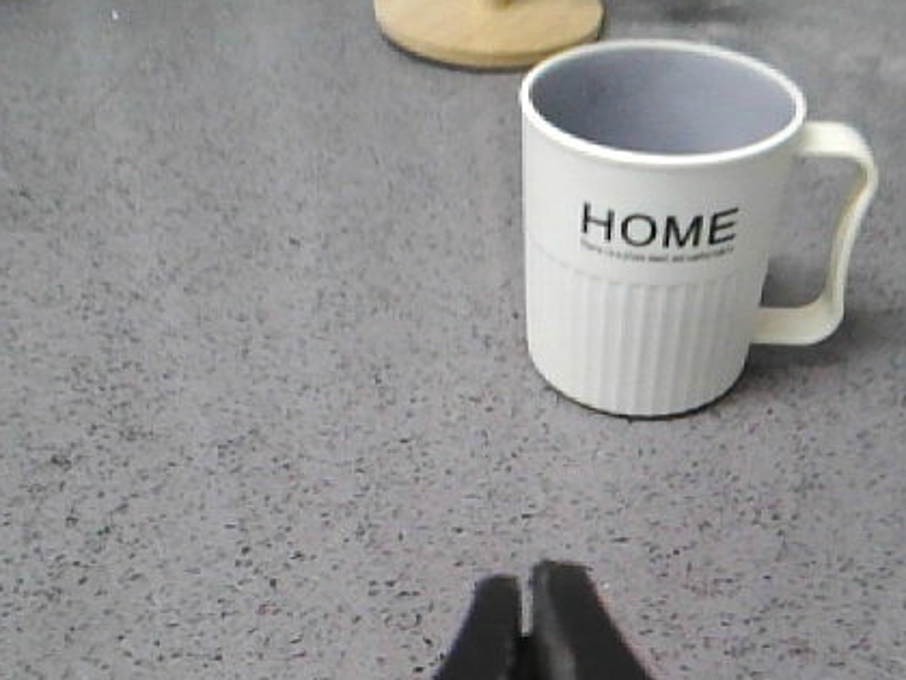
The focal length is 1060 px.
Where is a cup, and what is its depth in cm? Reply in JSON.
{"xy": [680, 178], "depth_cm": 28.5}
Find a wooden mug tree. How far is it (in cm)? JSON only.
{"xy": [482, 11], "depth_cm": 57.7}
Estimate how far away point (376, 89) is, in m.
0.528
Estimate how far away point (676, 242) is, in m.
0.299
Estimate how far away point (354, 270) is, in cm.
40.4
